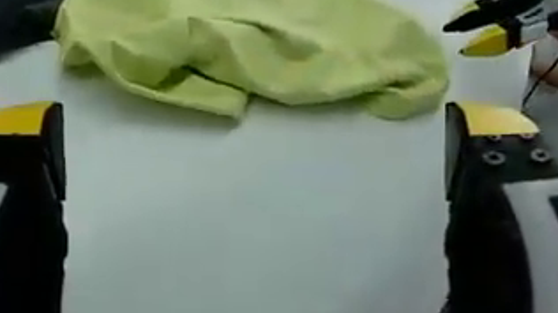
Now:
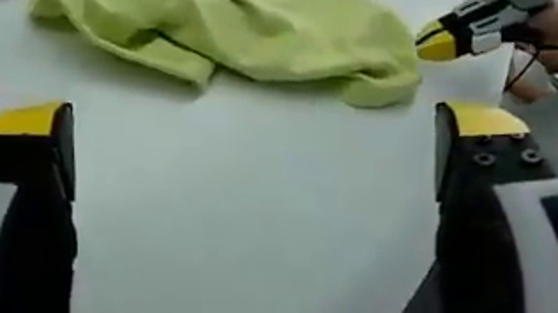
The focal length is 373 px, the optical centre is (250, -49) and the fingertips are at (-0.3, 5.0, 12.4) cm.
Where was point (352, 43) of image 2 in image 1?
[378, 55]
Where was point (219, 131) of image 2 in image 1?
[251, 159]
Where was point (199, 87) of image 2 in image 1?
[235, 120]
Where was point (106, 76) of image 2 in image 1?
[140, 117]
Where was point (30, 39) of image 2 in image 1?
[63, 90]
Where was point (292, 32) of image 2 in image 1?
[320, 53]
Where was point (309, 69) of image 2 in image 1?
[340, 89]
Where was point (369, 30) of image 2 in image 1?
[394, 40]
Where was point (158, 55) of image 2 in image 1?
[191, 93]
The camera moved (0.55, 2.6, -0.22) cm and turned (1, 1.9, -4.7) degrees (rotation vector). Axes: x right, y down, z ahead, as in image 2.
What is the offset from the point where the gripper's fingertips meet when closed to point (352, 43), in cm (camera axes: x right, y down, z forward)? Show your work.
Match in image 1: (378, 55)
Lens distortion: too large to triangulate
Depth by eye: about 30.5 cm
Right of the camera: about 8.8 cm
Down from the camera: about 7.9 cm
From the fingertips = (right, down, depth) - fingertips = (8.8, 7.9, 30.5) - (-0.3, 5.0, 12.4) = (9.1, 2.9, 18.1) cm
Between the fingers? no
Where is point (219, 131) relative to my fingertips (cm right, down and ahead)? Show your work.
Match in image 1: (251, 159)
Lens distortion: too large to triangulate
Depth by eye: about 21.7 cm
Right of the camera: about -1.9 cm
Down from the camera: about 11.4 cm
From the fingertips = (right, down, depth) - fingertips = (-1.9, 11.4, 21.7) - (-0.3, 5.0, 12.4) = (-1.6, 6.4, 9.3) cm
Between the fingers? no
